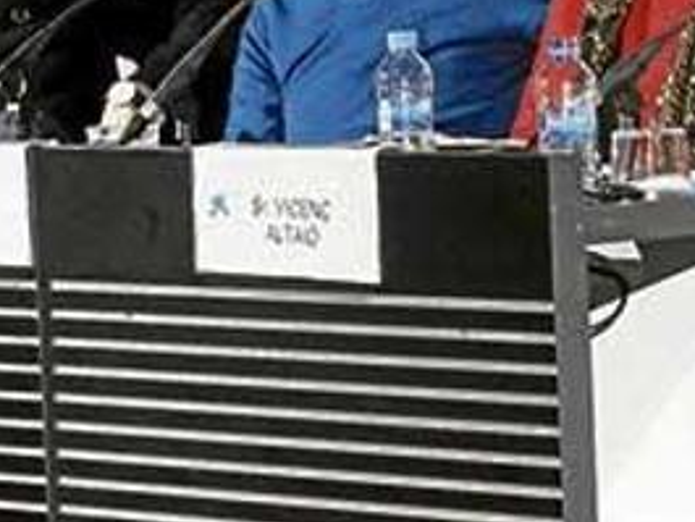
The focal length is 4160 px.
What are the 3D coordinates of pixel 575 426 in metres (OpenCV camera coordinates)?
(0.21, 0.15, 3.88)

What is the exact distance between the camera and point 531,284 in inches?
153

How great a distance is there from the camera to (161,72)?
5719 mm

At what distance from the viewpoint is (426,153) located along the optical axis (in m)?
3.99

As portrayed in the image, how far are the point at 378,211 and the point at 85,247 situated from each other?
0.47m

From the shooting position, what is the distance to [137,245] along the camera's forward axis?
4.33 m

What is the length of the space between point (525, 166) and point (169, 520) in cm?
65

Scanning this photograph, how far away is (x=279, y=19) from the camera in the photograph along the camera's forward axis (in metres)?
5.66

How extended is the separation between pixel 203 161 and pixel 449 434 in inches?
17.4

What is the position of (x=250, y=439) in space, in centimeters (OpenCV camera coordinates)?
(-10, 18, 421)

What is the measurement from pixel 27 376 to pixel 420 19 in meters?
1.21

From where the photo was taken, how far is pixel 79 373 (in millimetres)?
4399

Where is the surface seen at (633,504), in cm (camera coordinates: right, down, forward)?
(28, 24, 405)

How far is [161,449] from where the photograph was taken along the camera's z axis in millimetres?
4312

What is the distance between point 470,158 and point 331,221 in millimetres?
210

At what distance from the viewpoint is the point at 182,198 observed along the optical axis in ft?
14.0

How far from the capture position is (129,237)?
171 inches

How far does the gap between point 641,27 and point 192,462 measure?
110 centimetres
